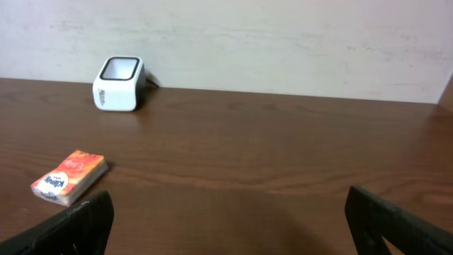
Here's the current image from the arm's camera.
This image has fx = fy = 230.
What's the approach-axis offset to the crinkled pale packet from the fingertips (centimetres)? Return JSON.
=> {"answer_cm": 14.8}
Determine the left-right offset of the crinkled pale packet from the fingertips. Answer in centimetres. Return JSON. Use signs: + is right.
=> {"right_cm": -19.8}
